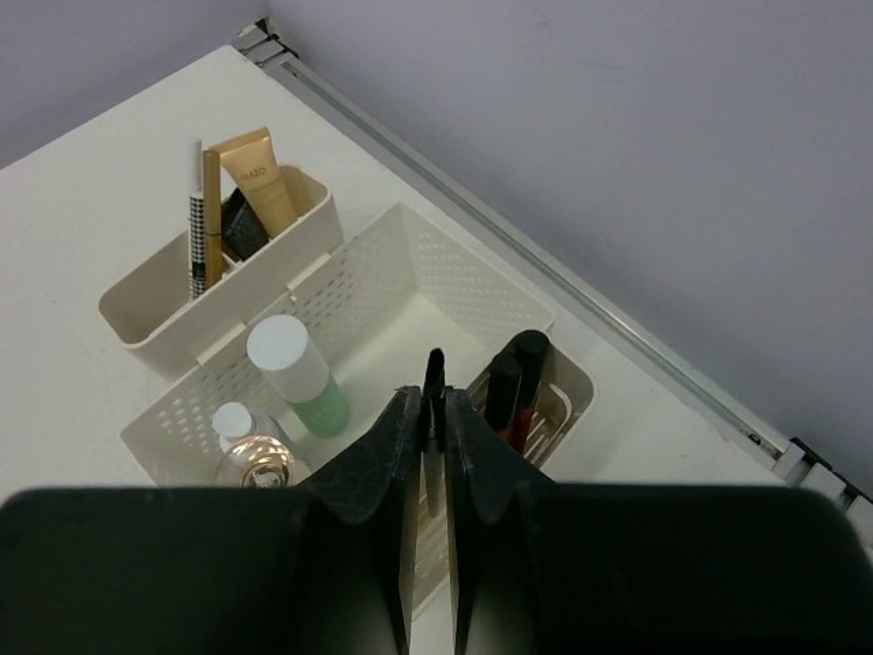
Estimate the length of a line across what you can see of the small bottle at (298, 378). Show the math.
Real size ≈ 2.8 cm
Edges: (280, 394), (323, 358)
Apparent size = sqrt((323 - 280)^2 + (394 - 358)^2) = 56 px
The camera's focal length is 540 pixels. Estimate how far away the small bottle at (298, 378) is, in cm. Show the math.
Distance from the camera = focal length * real size / apparent size = 540 * 2.8 / 56 = 27.0 cm
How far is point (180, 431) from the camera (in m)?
0.294
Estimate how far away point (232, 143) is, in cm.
25.9
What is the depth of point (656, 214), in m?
0.363
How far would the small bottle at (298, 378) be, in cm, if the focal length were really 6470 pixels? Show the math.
Distance from the camera = focal length * real size / apparent size = 6470 * 2.8 / 56 = 323.5 cm
